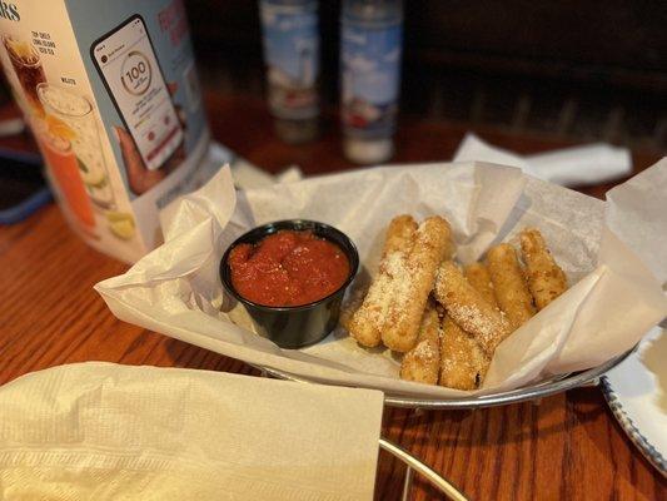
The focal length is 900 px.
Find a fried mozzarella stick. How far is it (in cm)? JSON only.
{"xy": [416, 283], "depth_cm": 47.4}
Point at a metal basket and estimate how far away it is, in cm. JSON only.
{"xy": [483, 401], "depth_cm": 42.5}
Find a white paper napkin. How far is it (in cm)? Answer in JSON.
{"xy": [554, 162], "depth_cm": 60.1}
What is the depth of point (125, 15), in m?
0.482
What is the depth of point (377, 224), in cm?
53.5
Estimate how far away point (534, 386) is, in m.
0.434
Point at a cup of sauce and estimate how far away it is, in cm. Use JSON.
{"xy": [290, 278], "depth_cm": 47.7}
